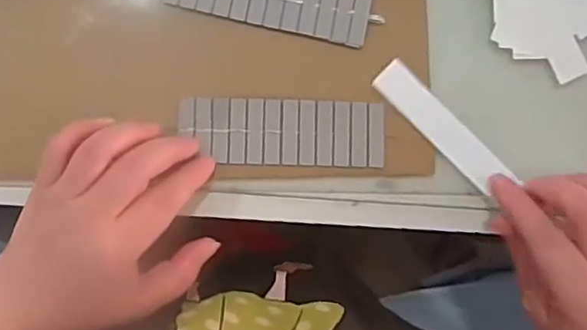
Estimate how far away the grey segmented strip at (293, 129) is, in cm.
37.4
